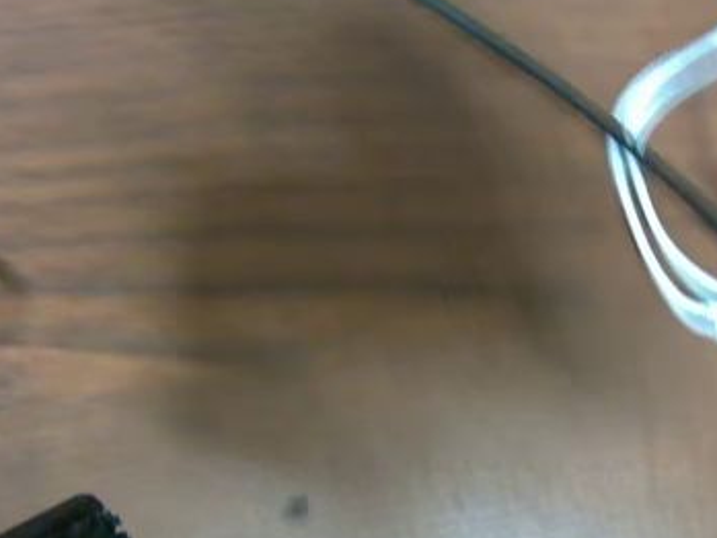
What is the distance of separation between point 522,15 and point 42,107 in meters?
0.142

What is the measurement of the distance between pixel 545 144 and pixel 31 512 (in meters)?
0.173

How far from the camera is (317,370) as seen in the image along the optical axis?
18.6 centimetres

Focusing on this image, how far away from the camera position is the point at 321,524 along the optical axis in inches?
7.02

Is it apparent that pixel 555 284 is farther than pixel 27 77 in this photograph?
No

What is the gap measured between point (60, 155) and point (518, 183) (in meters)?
0.130

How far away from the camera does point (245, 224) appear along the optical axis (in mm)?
194

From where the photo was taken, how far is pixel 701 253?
0.183 meters

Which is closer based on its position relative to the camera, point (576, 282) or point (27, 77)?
point (576, 282)

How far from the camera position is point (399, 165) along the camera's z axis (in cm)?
19.4

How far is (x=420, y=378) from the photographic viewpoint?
7.21 inches

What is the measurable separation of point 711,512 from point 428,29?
0.529ft

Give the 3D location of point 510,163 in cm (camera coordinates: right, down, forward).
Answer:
(4.4, -3.1, 19.2)

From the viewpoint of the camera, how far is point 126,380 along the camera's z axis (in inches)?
7.43

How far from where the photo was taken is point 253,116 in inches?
7.86

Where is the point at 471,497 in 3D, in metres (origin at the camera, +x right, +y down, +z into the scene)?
(0.031, 0.062, 0.177)

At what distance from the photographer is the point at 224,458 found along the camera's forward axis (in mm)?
183

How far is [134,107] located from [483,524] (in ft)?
0.502

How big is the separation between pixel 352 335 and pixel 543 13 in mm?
112

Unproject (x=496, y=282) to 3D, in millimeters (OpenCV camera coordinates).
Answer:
(39, 4, 186)
